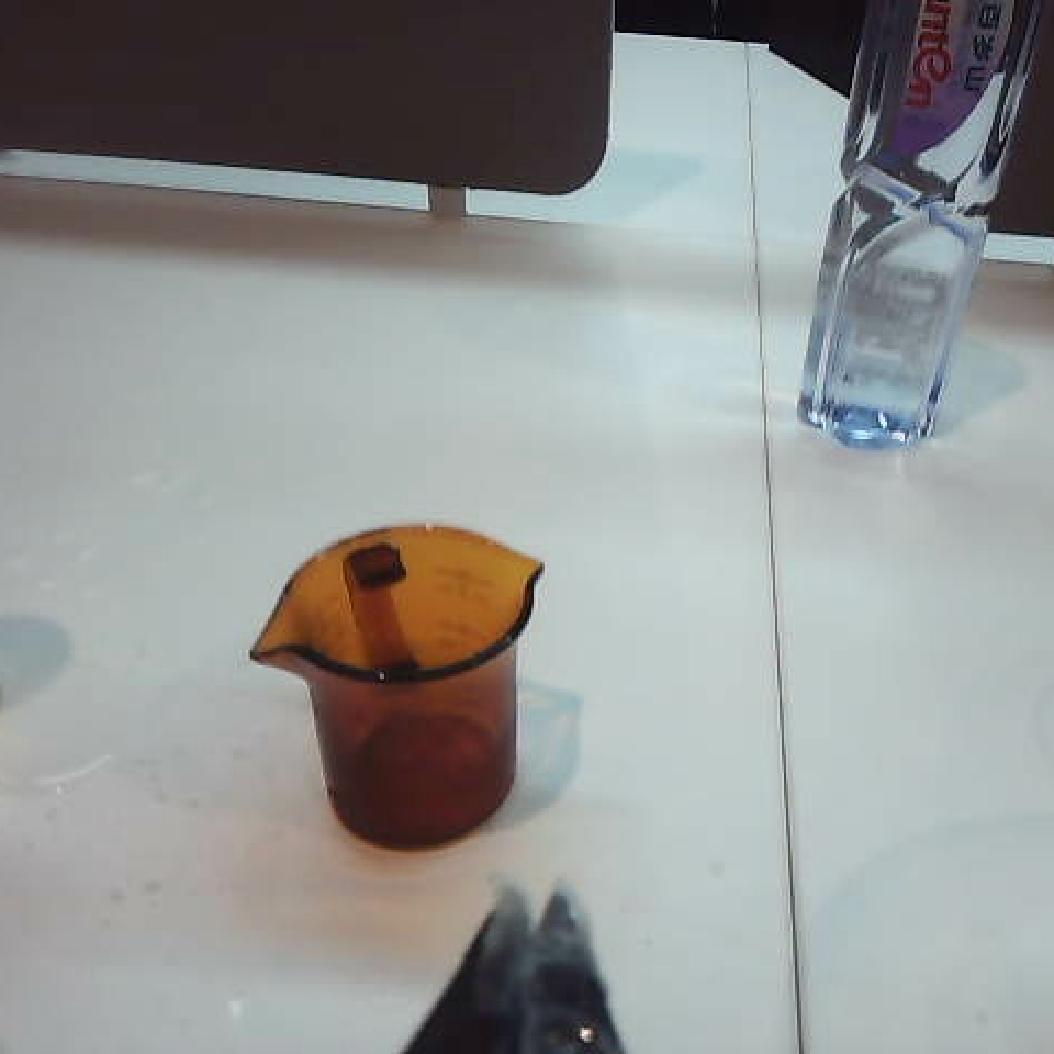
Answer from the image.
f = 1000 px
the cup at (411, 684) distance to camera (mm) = 216
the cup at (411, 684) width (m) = 0.057
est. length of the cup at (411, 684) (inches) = 3.1
